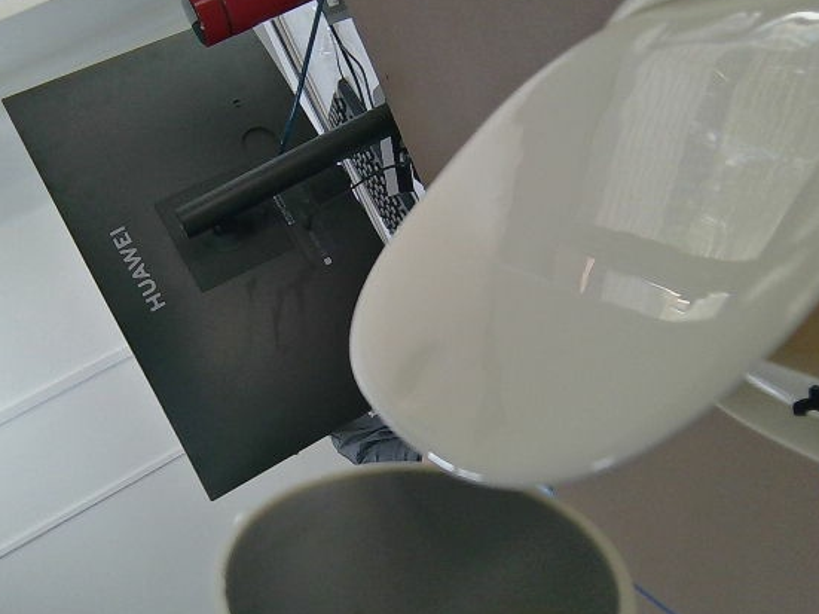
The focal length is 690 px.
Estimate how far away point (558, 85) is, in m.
0.165
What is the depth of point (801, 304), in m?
0.093
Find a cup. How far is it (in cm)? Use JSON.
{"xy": [358, 583], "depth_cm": 17.2}
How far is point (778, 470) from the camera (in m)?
0.423
